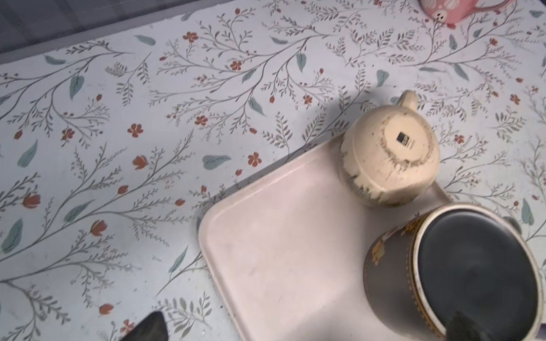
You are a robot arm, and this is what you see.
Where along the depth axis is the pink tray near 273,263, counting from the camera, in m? 0.301 metres
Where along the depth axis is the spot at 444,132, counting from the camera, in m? 0.363 metres
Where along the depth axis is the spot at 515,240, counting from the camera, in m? 0.200 metres
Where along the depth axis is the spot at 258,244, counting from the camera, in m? 0.307 metres
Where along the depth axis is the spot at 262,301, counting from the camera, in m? 0.288 metres
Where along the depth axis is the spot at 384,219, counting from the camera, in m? 0.318 metres
